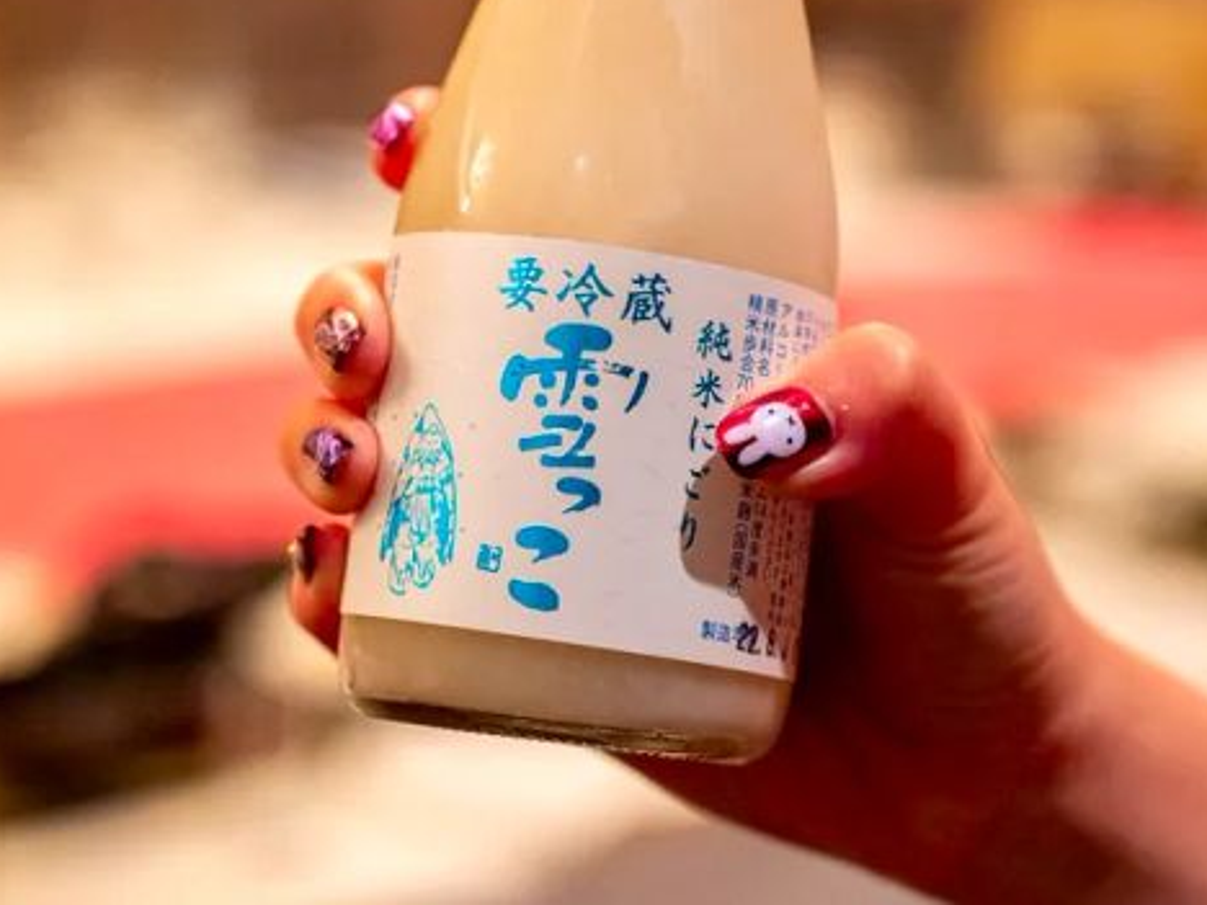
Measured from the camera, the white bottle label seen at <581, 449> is 47.2 cm away.
